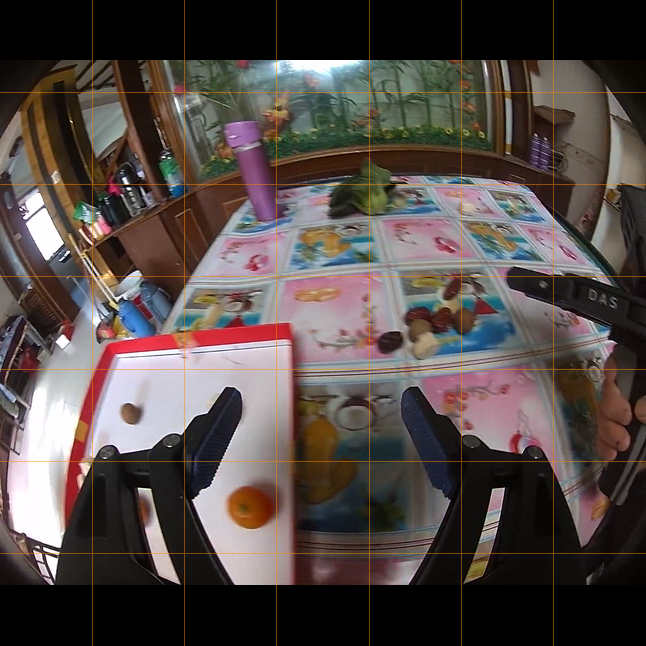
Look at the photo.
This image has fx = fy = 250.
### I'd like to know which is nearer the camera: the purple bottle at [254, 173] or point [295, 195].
The purple bottle at [254, 173].

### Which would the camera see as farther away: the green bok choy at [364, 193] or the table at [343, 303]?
The green bok choy.

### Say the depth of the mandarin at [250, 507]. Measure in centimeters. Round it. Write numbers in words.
Thirteen centimetres.

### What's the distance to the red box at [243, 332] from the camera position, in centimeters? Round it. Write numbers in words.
Twenty-four centimetres.

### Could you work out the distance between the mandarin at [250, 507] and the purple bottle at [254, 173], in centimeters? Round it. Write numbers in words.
Fifty centimetres.

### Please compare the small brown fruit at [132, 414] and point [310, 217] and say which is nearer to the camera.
The small brown fruit at [132, 414].

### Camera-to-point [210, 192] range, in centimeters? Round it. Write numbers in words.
One hundred sixteen centimetres.

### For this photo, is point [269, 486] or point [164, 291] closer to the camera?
Point [269, 486].

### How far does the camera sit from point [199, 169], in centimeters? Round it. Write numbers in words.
One hundred ten centimetres.

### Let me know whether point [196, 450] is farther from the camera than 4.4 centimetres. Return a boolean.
True

